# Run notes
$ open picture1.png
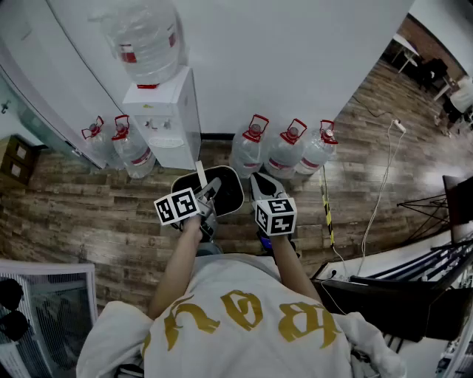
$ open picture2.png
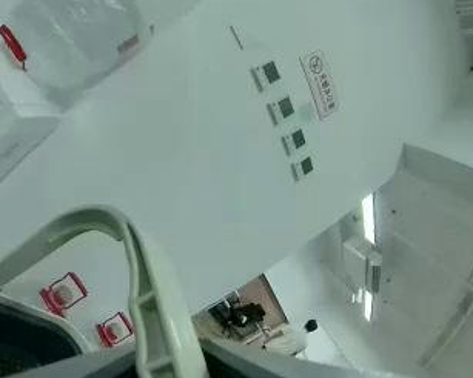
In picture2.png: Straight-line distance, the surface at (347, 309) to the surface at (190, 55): 5789 millimetres.
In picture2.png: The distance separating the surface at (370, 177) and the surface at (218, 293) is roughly 944 millimetres.
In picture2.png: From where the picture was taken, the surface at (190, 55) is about 654 millimetres away.
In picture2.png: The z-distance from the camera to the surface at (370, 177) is 1161 millimetres.
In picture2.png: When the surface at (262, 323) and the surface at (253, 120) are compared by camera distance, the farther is the surface at (262, 323).
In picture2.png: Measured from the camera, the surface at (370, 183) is 1178 millimetres away.
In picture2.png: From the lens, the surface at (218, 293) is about 1016 millimetres away.
